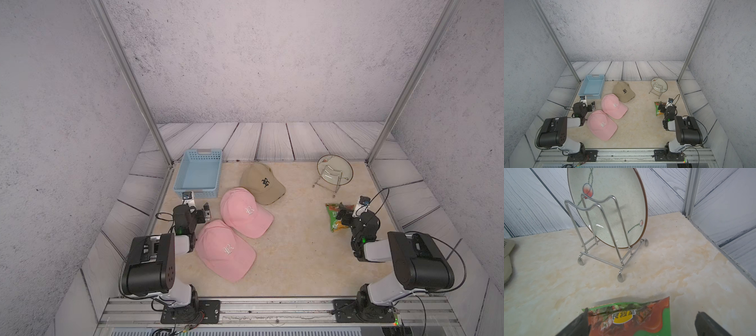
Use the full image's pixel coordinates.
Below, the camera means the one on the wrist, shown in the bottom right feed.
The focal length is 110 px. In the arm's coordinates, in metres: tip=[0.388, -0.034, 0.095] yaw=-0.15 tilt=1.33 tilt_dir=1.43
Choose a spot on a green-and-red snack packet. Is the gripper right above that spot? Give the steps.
Green-and-red snack packet: pixel (629, 322)
Going straight down, the gripper lands at: (646, 328)
Error right in the image ≈ -0.019 m
Error up in the image ≈ 0.007 m
Image right, in the arm's axes = (cos(yaw), sin(yaw)) = (cos(-0.15), sin(-0.15)) = (0.989, -0.149)
Image up, in the arm's axes = (-sin(yaw), cos(yaw)) = (0.149, 0.989)
Move = error right · image right + error up · image up = -0.019 · (0.989, -0.149) + 0.007 · (0.149, 0.989) = (-0.018, 0.010) m
Goal = tip + move = (0.388, -0.034) + (-0.018, 0.010) = (0.370, -0.024) m
Distance to move = √((-0.018)² + 0.010²) = 0.021 m
Lined up (within 0.02 m)? 0.021 ≥ 0.02, so no
